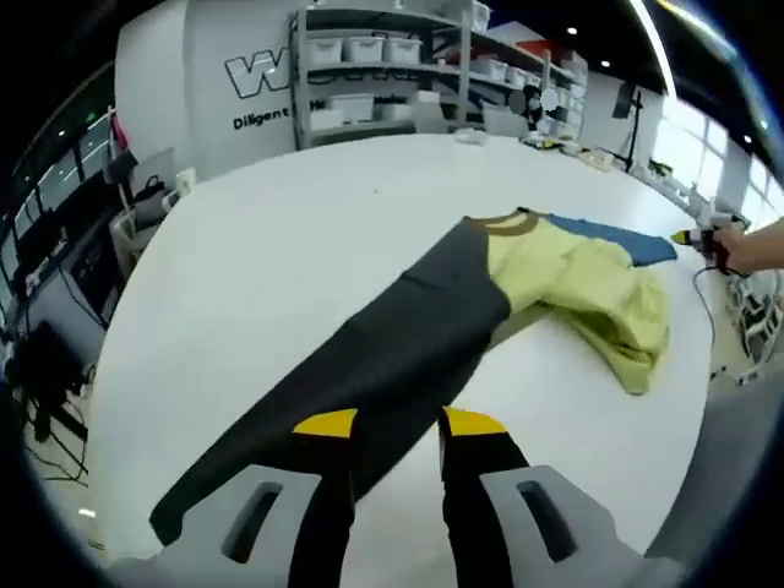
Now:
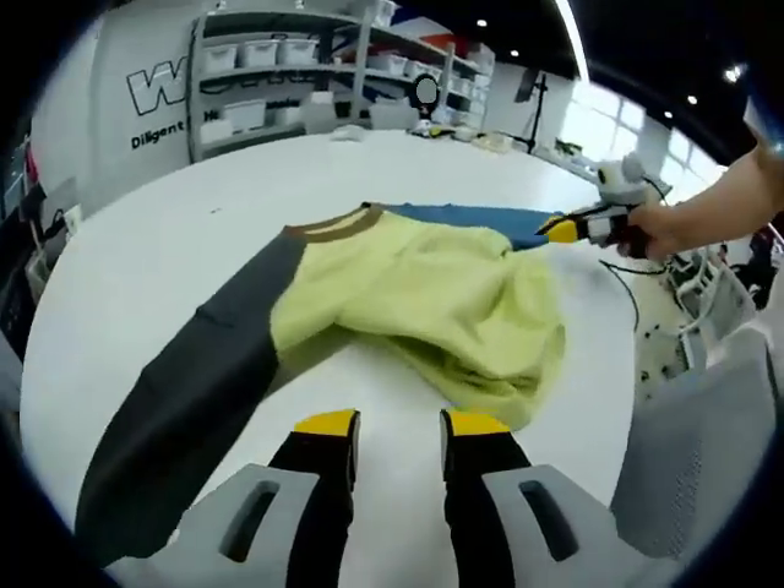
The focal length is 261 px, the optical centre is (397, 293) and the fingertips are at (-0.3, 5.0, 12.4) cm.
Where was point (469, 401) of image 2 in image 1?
[621, 365]
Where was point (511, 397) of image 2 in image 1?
[645, 365]
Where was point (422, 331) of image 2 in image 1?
[608, 309]
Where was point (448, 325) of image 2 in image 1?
[619, 309]
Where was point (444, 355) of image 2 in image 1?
[608, 332]
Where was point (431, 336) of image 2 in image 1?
[611, 314]
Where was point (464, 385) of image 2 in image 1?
[618, 354]
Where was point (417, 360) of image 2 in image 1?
[591, 333]
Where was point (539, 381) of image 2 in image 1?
[656, 360]
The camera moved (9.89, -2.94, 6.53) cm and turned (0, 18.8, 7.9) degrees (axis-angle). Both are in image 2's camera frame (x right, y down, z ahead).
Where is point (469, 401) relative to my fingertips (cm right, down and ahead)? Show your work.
In image 1: (621, 365)
Lens distortion: large, but it mostly cancels out here
Corrected for the turn = (621, 365) rotated by (0, -18.8, -7.9) degrees = (508, 331)
Disparity in y = 331 − 401 = -70 px
Pixels from centre = 331 − 293 = 38 px
Depth = (focal length × move down − pixels from centre × move ahead) / disparity = (261 × (-2.94) − 38 × 6.53) / (-70) = (-767.34 − 248.14) / (-70) = -1015.48 / (-70) = 14.5 cm
Right of the camera ≈ 4.5 cm
Down from the camera ≈ 6.7 cm
From the fingertips = (right, down, depth) − fingertips = (4.5, 6.7, 14.5) − (-0.3, 5.0, 12.4) = (4.8, 1.7, 2.1) cm
If I closed now, would that point be between the fingertips? no
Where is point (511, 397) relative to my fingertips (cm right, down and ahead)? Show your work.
In image 1: (645, 365)
Lens distortion: large, but it mostly cancels out here
Corrected for the turn = (645, 365) rotated by (0, -18.8, -7.9) degrees = (523, 328)
Disparity in y = 328 − 397 = -69 px
Pixels from centre = 328 − 293 = 35 px
Depth = (focal length × move down − pixels from centre × move ahead) / disparity = (261 × (-2.94) − 35 × 6.53) / (-69) = (-767.34 − 228.55) / (-69) = -995.89 / (-69) = 14.4 cm
Right of the camera ≈ 7.2 cm
Down from the camera ≈ 6.6 cm
From the fingertips = (right, down, depth) − fingertips = (7.2, 6.6, 14.4) − (-0.3, 5.0, 12.4) = (7.5, 1.6, 2.0) cm
If I closed now, would that point be between the fingertips? no
